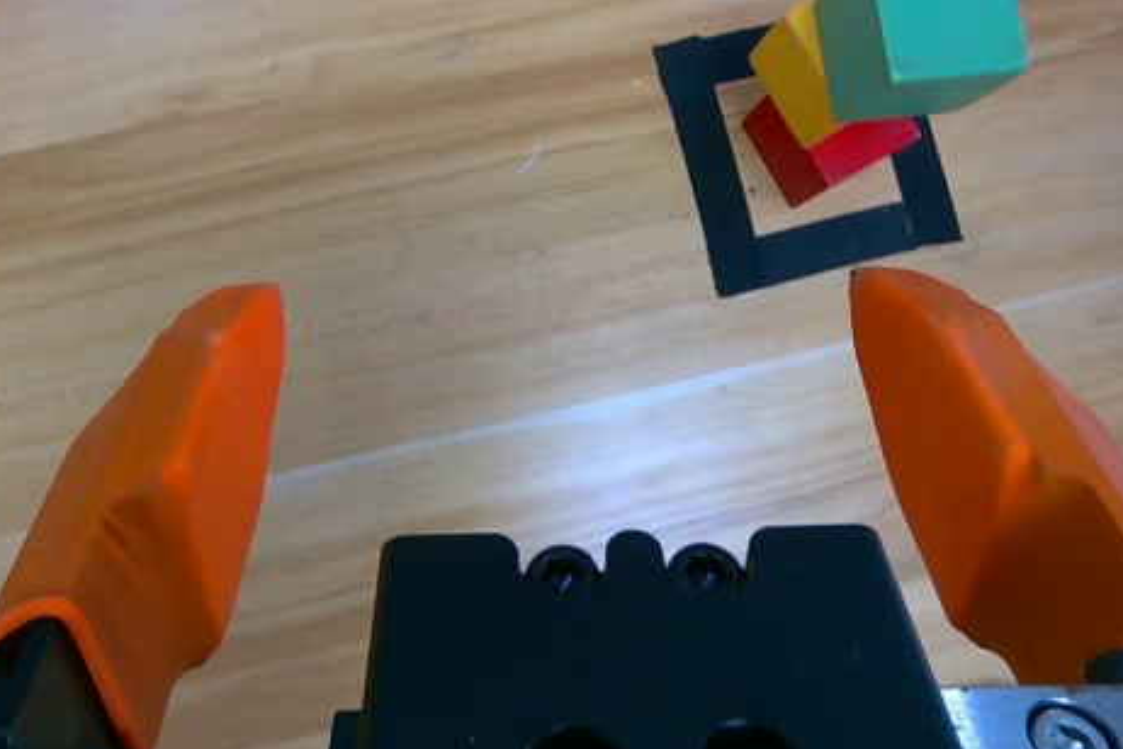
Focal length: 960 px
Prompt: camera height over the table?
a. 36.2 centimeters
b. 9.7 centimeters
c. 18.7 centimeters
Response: a

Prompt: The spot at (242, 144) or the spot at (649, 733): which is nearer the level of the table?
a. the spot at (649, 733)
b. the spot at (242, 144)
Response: b

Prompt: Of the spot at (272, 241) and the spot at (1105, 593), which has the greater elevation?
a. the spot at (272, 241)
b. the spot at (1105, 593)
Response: b

